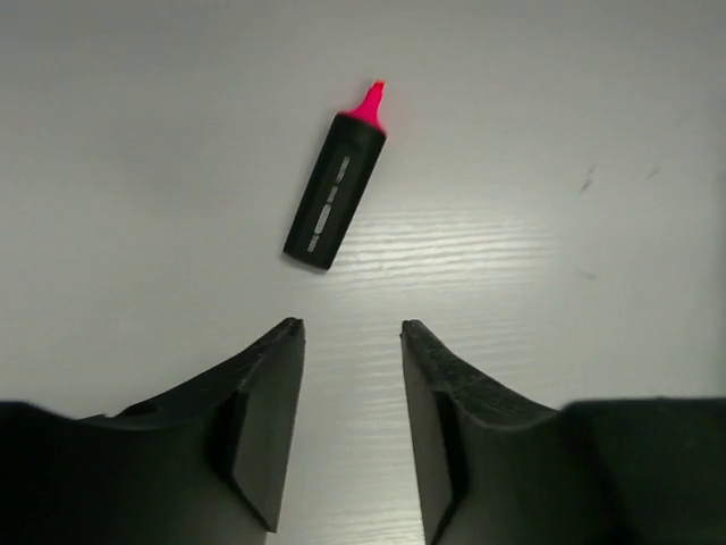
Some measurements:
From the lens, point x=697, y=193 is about 25.6 cm away.
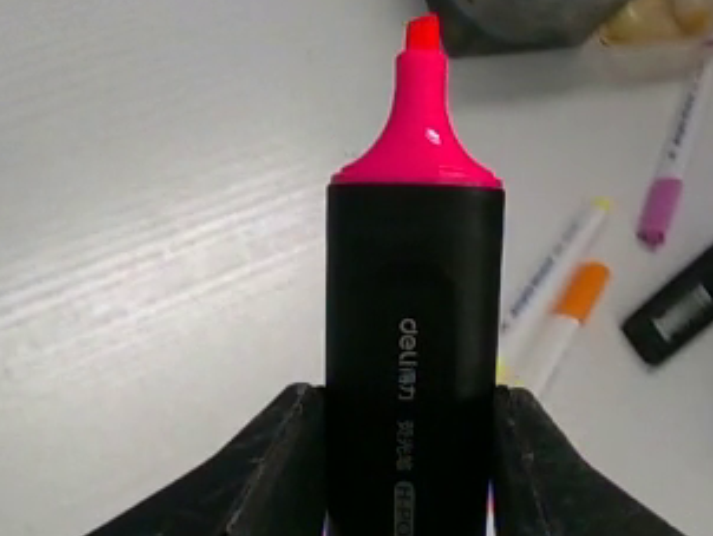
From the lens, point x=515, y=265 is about 36.1 cm away.
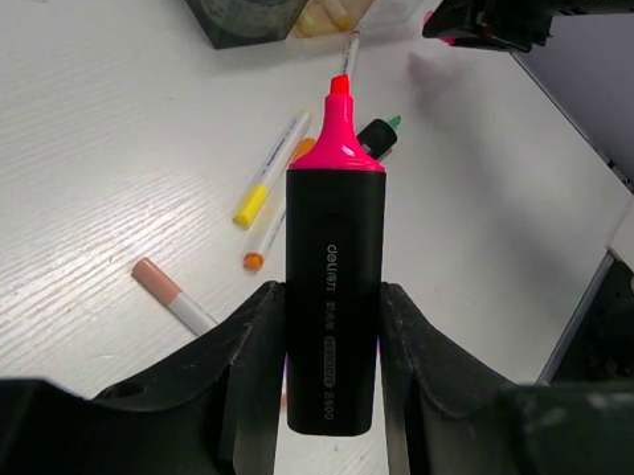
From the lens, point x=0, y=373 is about 26.5 cm away.
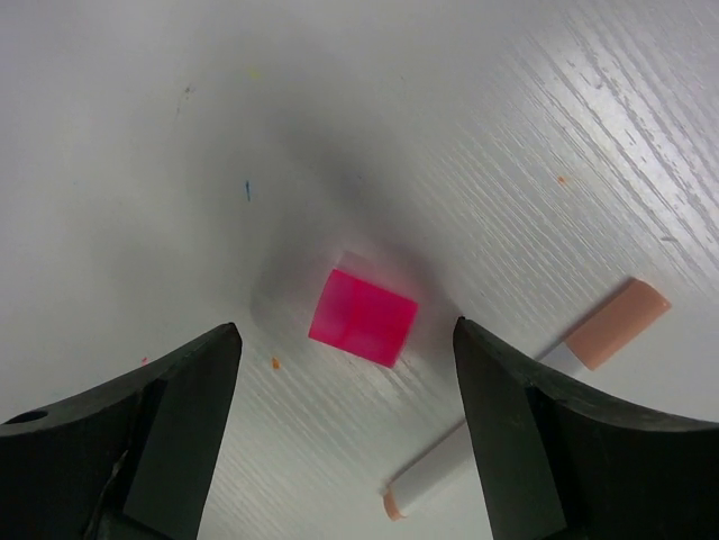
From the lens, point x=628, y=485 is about 5.4 cm away.
